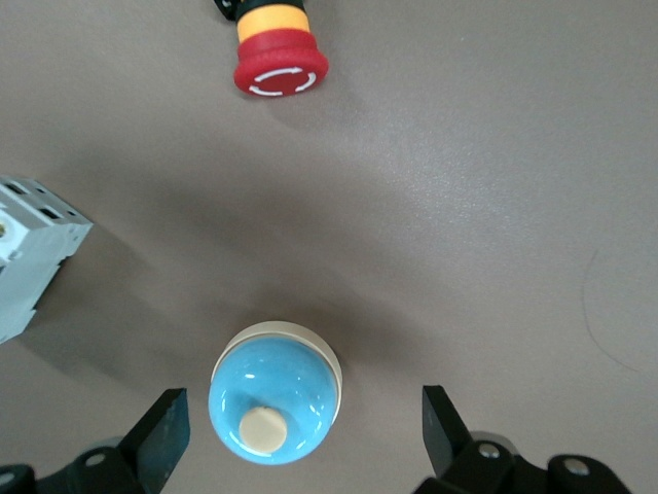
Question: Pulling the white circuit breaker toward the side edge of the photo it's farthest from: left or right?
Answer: right

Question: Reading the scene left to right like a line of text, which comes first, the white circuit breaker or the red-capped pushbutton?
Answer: the white circuit breaker

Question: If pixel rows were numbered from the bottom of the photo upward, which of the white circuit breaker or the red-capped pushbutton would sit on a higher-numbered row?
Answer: the red-capped pushbutton

